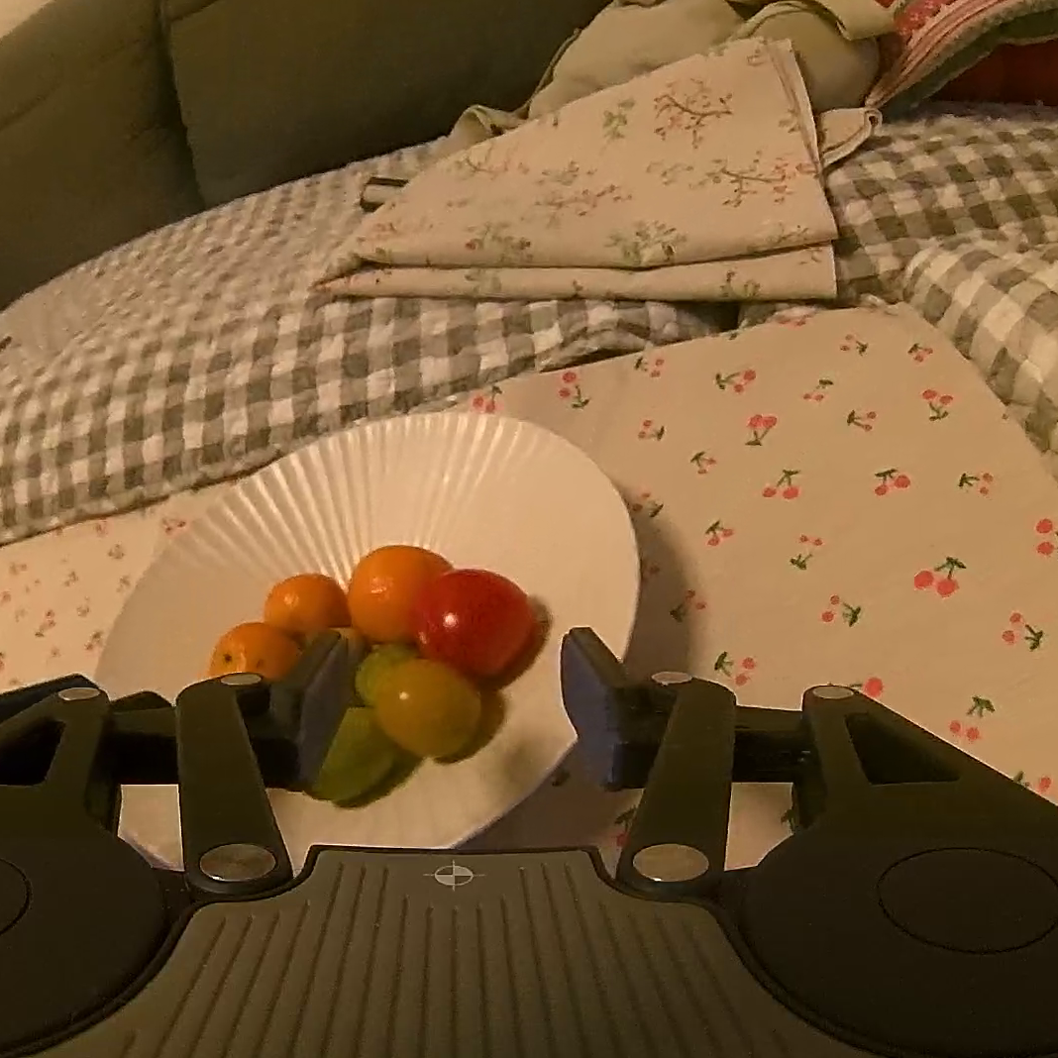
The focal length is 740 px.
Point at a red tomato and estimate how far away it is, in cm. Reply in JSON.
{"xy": [474, 622], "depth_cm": 22.7}
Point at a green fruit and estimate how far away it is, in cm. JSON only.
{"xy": [364, 756], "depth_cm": 20.8}
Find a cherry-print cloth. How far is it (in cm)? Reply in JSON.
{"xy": [842, 510], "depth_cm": 24.1}
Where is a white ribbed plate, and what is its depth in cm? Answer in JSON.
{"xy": [495, 492], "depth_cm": 29.3}
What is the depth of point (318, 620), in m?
0.268
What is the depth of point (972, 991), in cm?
3.4
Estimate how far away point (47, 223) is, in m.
0.902
